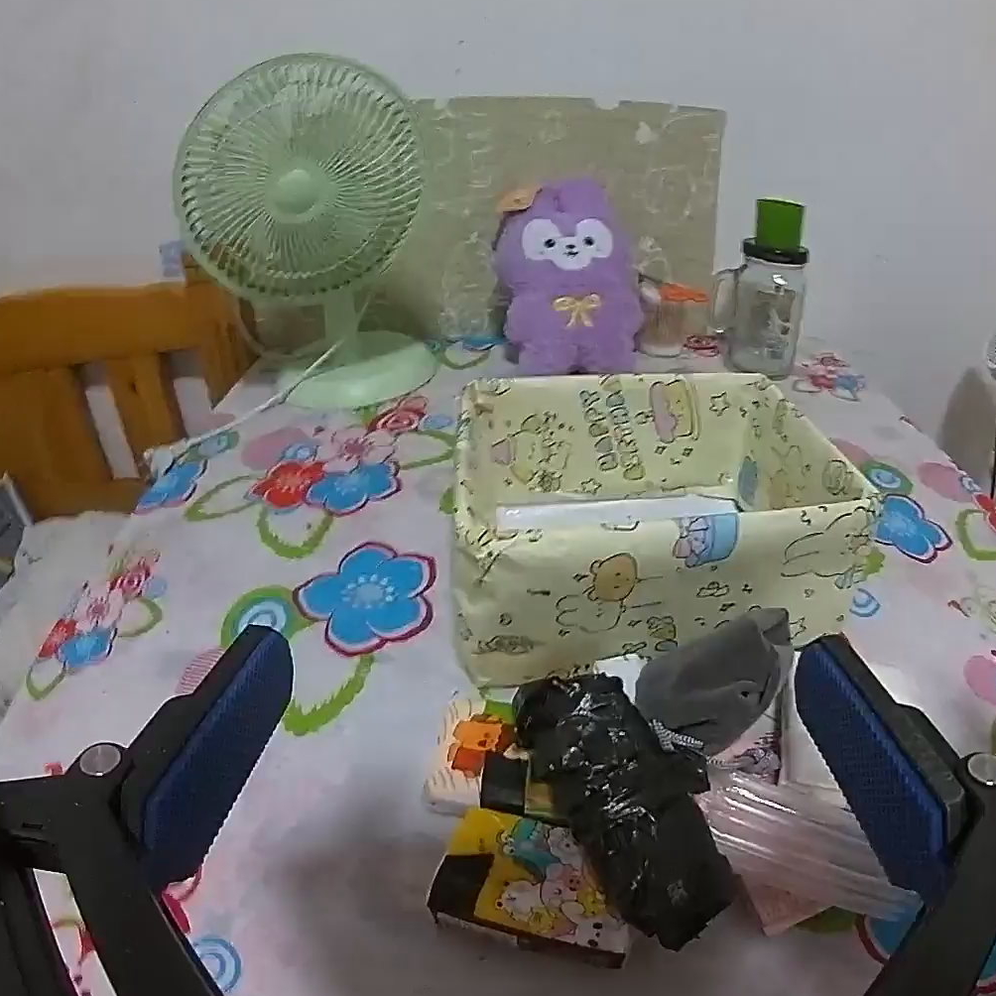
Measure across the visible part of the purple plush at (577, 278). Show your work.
Real size ≈ 13.0 cm
Opposite edges: (507, 289), (633, 270)
Apparent size = √((633 − 507)² + (289 − 270)²) = 127 px
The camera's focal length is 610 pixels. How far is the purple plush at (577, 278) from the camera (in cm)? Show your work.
Distance from the camera = focal length × real size ÷ apparent size = 610 × 13.0 ÷ 127 = 62.4 cm
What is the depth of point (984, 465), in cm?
87.0
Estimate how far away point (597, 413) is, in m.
0.373
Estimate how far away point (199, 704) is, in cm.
7.7
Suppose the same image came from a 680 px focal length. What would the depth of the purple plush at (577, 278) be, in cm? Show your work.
Distance from the camera = focal length × real size ÷ apparent size = 680 × 13.0 ÷ 127 = 69.6 cm
